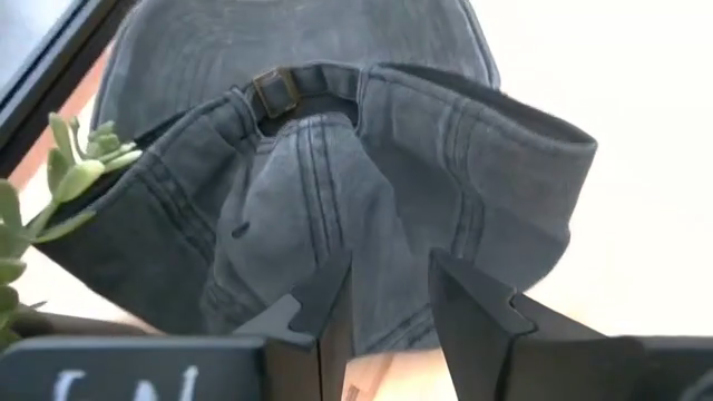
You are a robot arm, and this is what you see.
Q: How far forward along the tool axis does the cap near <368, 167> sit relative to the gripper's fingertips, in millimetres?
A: 47
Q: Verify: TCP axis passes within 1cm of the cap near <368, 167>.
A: no
